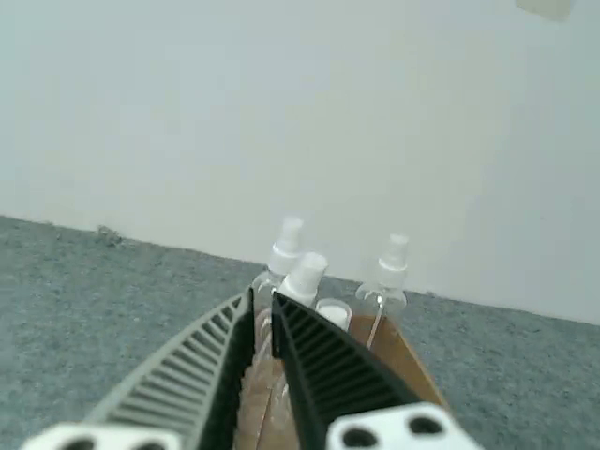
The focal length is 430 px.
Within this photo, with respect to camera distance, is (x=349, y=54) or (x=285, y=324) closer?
(x=285, y=324)

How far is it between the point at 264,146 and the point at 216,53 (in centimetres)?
12.3

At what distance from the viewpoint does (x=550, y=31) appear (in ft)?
1.533

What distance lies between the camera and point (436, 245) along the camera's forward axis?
0.605 m

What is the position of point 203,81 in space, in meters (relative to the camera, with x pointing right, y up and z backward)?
(-0.106, 0.170, -0.508)

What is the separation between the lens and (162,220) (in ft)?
1.969

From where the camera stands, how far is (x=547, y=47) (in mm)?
475

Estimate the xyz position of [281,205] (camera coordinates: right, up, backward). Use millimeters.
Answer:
(-15, 24, -588)

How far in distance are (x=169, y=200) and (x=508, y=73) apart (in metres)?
0.451

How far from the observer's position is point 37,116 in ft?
1.755

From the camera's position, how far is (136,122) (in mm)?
536

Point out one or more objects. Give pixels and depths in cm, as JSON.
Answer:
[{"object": "pale wall", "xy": [282, 102], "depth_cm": 51.7}]

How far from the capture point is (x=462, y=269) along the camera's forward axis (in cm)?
62.6

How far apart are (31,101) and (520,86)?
23.16 inches

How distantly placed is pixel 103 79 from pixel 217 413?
524 mm

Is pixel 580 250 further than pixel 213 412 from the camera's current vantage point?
Yes

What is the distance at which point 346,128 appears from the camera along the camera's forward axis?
0.531m
